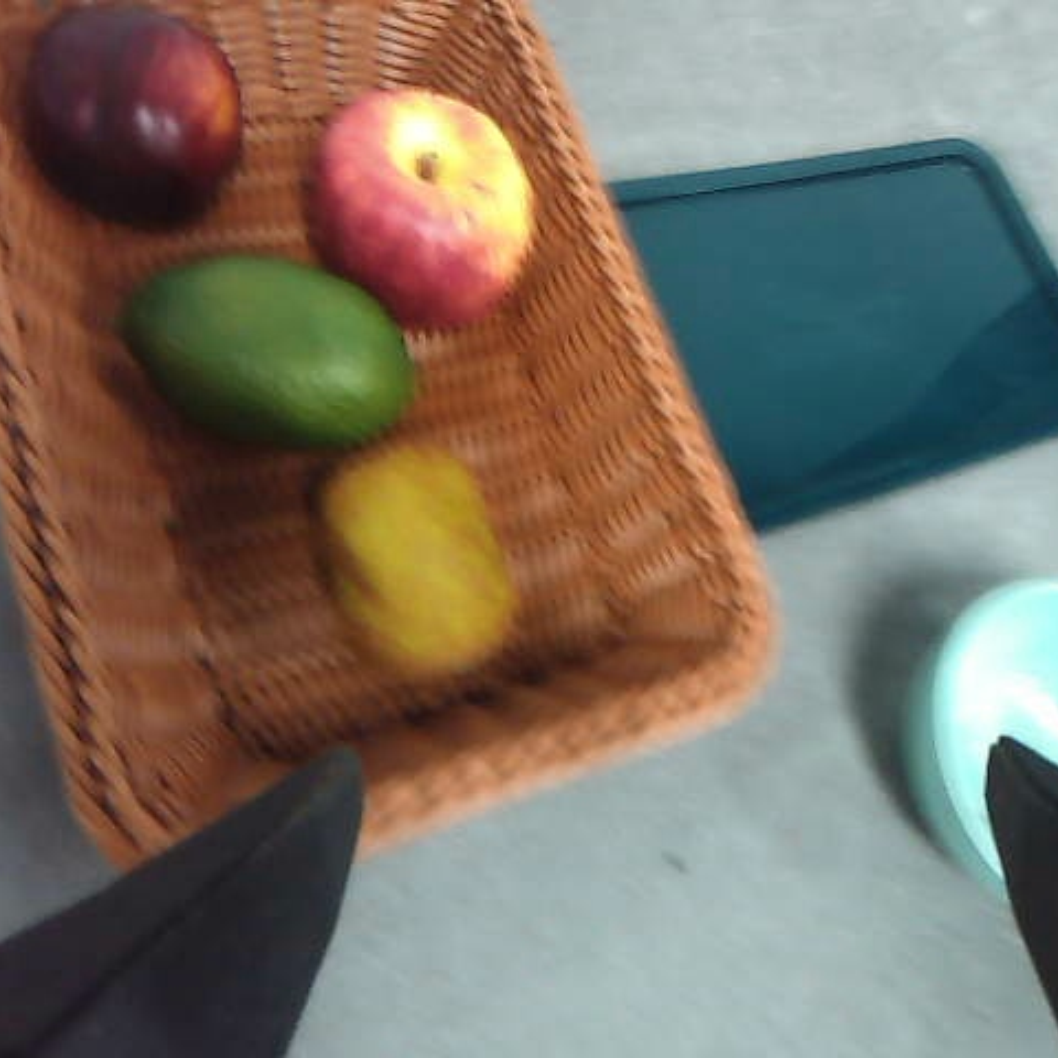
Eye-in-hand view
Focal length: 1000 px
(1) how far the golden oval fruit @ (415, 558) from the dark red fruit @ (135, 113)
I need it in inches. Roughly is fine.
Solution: about 6 in
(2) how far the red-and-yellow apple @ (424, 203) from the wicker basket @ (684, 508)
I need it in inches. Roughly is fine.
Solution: about 5 in
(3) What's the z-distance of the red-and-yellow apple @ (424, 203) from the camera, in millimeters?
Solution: about 310 mm
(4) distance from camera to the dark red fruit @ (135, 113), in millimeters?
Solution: about 302 mm
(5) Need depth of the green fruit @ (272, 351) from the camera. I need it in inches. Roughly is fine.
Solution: about 12 in
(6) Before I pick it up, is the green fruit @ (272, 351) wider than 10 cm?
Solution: no
